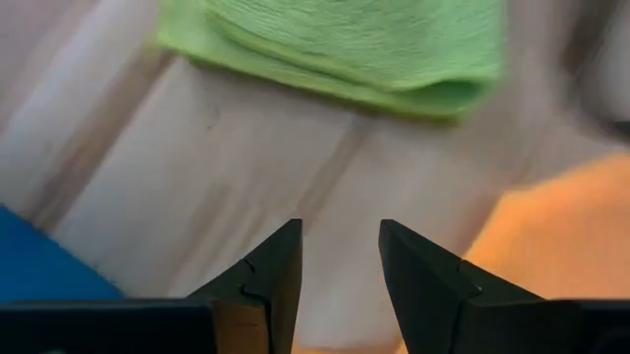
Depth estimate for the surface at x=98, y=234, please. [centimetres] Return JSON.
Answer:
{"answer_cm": 14.1}
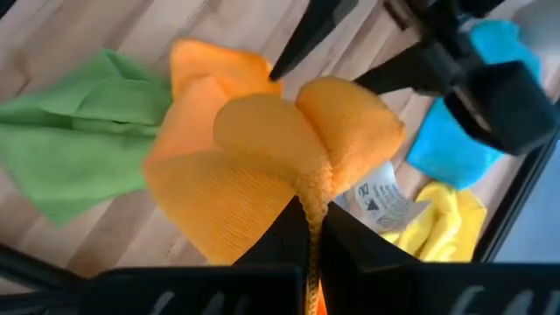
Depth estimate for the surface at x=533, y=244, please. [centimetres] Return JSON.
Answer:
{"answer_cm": 53.0}
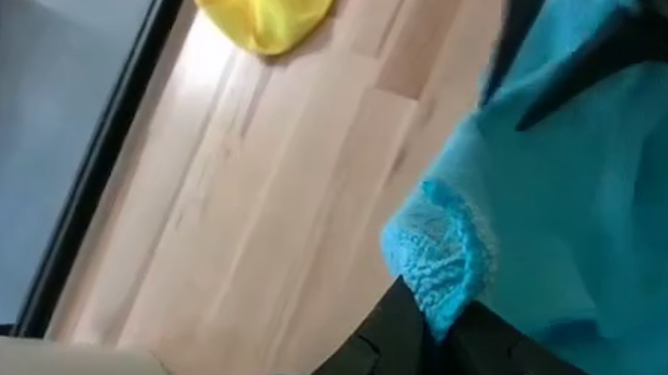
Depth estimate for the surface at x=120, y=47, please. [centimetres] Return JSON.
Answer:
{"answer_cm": 206.2}
